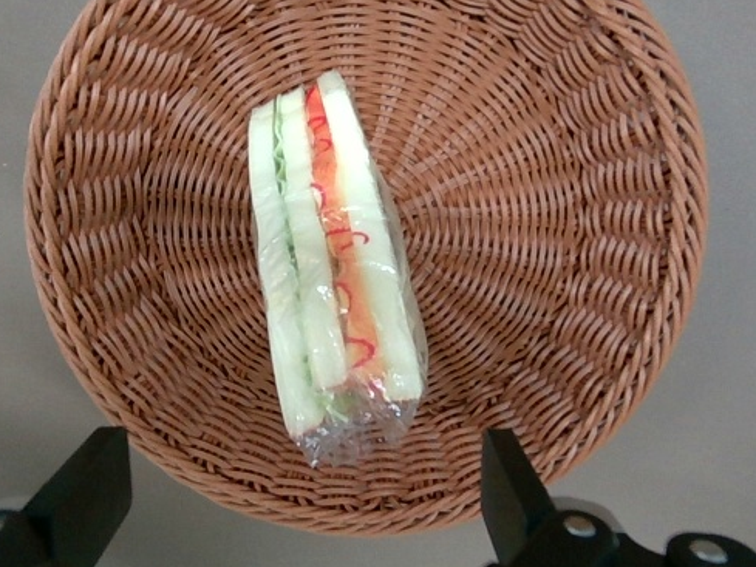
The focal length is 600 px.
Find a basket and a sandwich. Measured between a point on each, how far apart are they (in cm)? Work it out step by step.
Basket: pixel (599, 99), depth ≈ 26.2 cm
Sandwich: pixel (328, 269), depth ≈ 21.2 cm
Offset across the image ≈ 13.7 cm
Depth offset = 26.2 - 21.2 = 5.0 cm
Total distance = √(offset across the image² + depth offset²) = √(13.7² + 5.0²) = 14.6 cm
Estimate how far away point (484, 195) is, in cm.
29.1
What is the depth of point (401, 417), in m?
0.198
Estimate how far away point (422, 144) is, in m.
0.291
